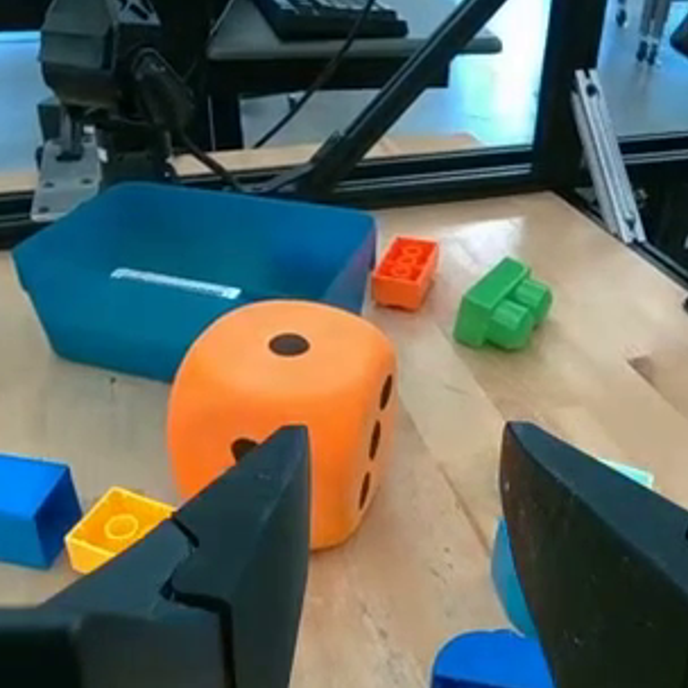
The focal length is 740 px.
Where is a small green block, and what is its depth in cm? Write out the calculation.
Pixel: (503, 308)
Edge pixels: (474, 285), (529, 340)
Span in pixels = √((529 - 474)² + (340 - 285)²) = 78 px
True span ≈ 4.5 cm
Depth = focal length × true span / span in pixels = 740 × 4.5 / 78 = 42.7 cm
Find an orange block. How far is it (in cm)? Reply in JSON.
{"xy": [288, 365], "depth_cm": 29.0}
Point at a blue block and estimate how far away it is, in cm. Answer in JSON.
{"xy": [5, 505], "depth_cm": 29.2}
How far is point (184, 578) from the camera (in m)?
0.062
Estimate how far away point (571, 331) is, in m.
0.461
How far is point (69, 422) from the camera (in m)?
0.387
